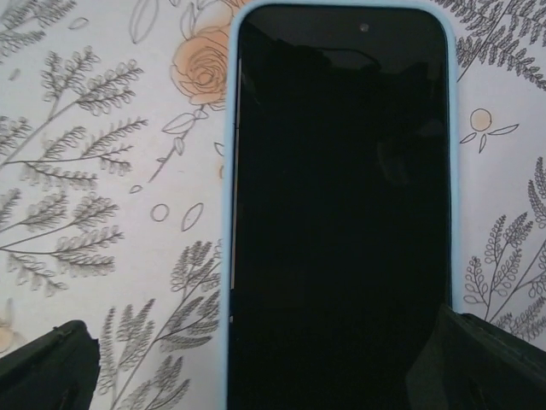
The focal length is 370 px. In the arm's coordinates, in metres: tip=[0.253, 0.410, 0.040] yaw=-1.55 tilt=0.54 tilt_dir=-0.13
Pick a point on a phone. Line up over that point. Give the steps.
Phone: at (341, 239)
Going straight down, the gripper lands at: (265, 317)
Offset right in the picture ≈ 0.026 m
Offset up in the picture ≈ 0.025 m
Picture right, in the arm's axes = (cos(yaw), sin(yaw)) = (cos(-1.55), sin(-1.55)) = (0.021, -1.000)
Picture up, in the arm's axes = (-sin(yaw), cos(yaw)) = (1.000, 0.021)
Move = offset right * picture right + offset up * picture up = 0.026 * (0.021, -1.000) + 0.025 * (1.000, 0.021) = (0.026, -0.025) m
Target = tip + move = (0.253, 0.410) + (0.026, -0.025) = (0.279, 0.385) m
Length of the move = sqrt(0.026^2 + (-0.025)^2) = 0.036 m
Lined up before moving (within 0.02 m)? 0.036 >= 0.02, so no
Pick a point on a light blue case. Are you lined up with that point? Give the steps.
Light blue case: at (452, 151)
Going straight down, the gripper lands at: (265, 317)
Offset right in the picture ≈ 0.066 m
Offset up in the picture ≈ 0.057 m
Picture right, in the arm's axes = (cos(yaw), sin(yaw)) = (cos(-1.55), sin(-1.55)) = (0.021, -1.000)
Picture up, in the arm's axes = (-sin(yaw), cos(yaw)) = (1.000, 0.021)
Move = offset right * picture right + offset up * picture up = 0.066 * (0.021, -1.000) + 0.057 * (1.000, 0.021) = (0.058, -0.065) m
Target = tip + move = (0.253, 0.410) + (0.058, -0.065) = (0.311, 0.345) m
Length of the move = sqrt(0.058^2 + (-0.065)^2) = 0.087 m
Lined up (within 0.02 m)? 0.087 >= 0.02, so no
